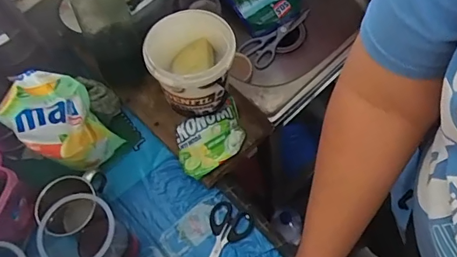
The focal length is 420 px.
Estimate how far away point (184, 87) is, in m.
0.61
